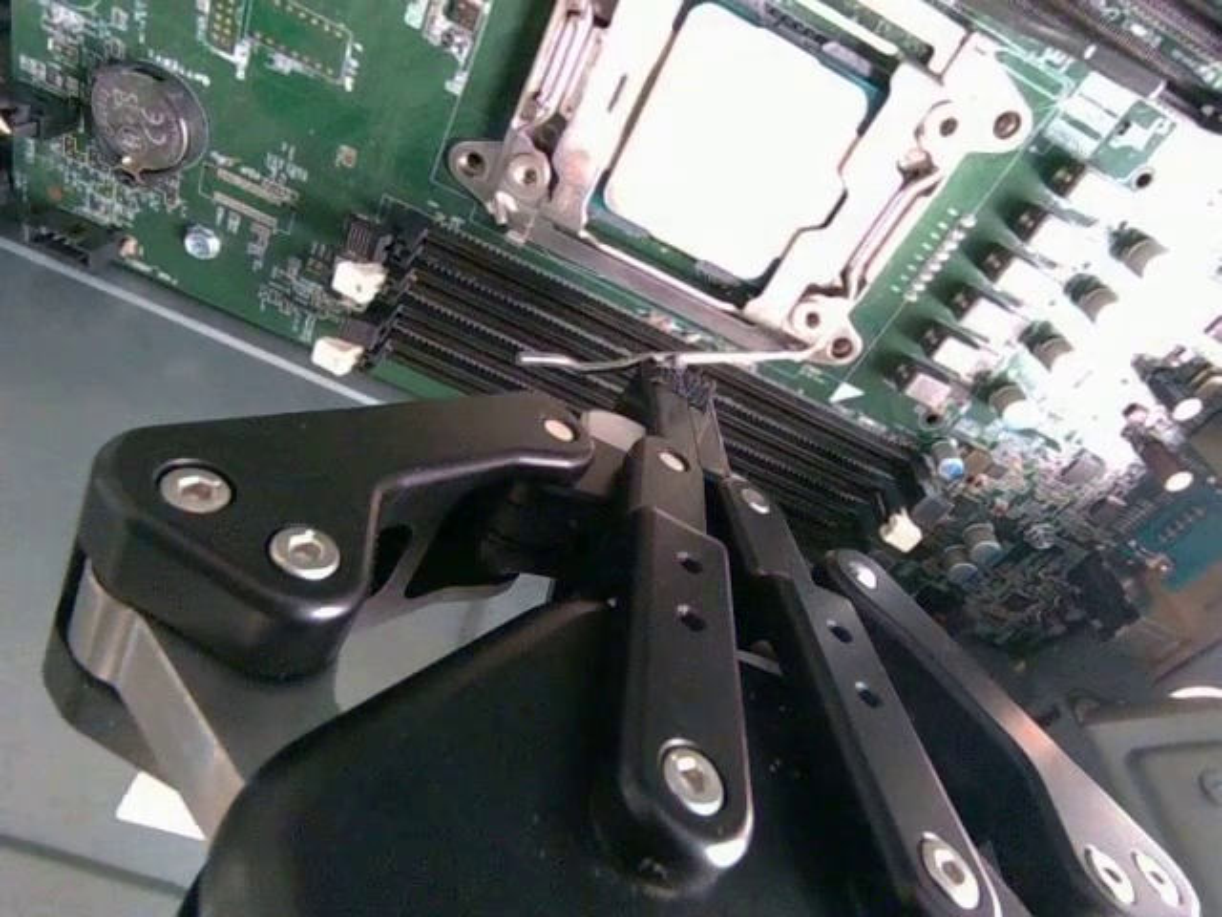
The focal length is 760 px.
Where in the image can you see the coin battery? (Use 'unknown' if it's out of view.)
Answer:
(134, 115)
